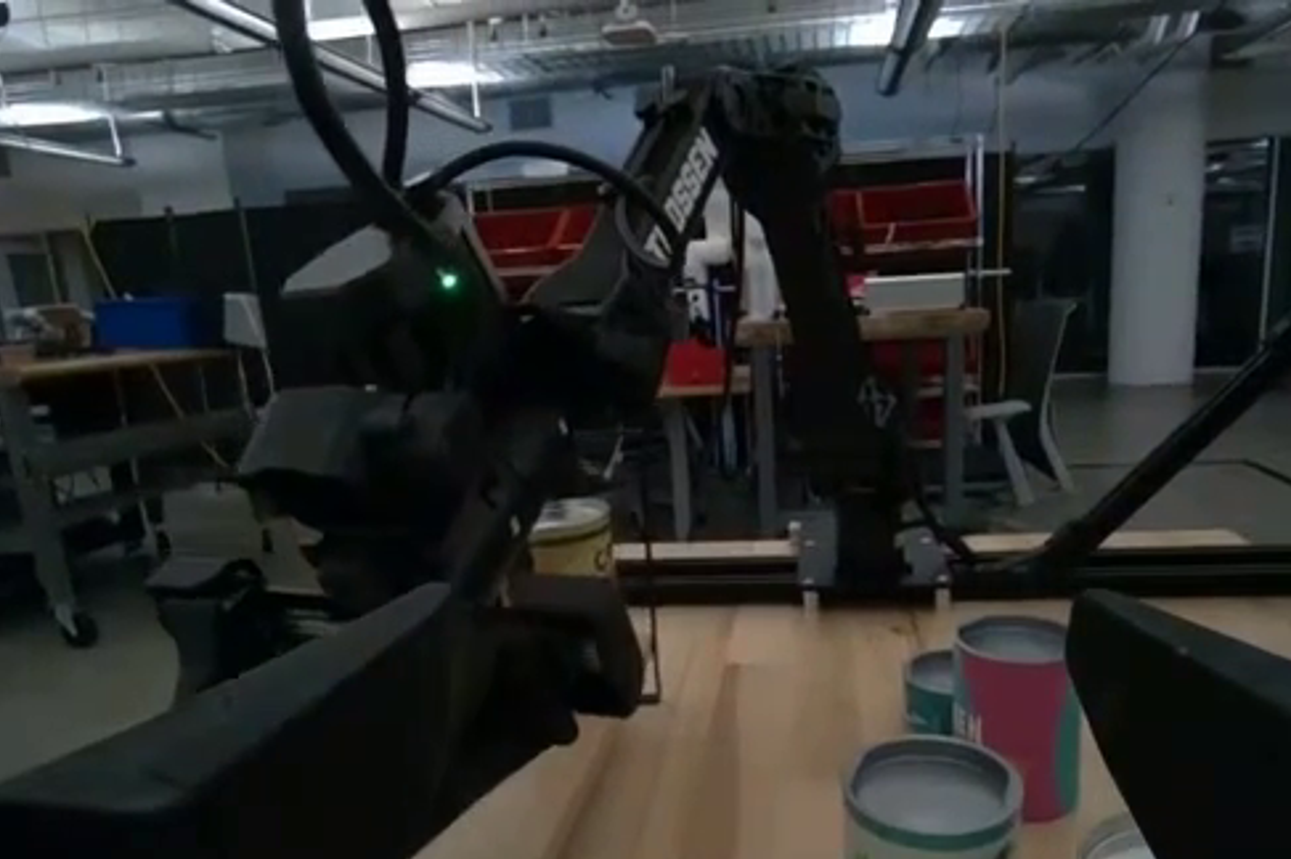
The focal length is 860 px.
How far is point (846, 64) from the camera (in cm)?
489.9
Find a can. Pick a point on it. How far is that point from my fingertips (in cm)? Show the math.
Where the fingertips would meet: pixel (790, 635), depth ≈ 11.0 cm
Can: pixel (931, 794), depth ≈ 31.1 cm
Ahead = object depth - fingertip depth = 31.1 - 11.0 = 20.1 cm
Right of the fingertips ≈ 7.0 cm
Down from the fingertips ≈ 9.3 cm
Straight-line distance = sqrt(ahead^2 + right^2 + down^2) = sqrt(20.1^2 + 7.0^2 + 9.3^2) = 23.2 cm
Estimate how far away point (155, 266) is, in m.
4.642
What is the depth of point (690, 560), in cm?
79.6
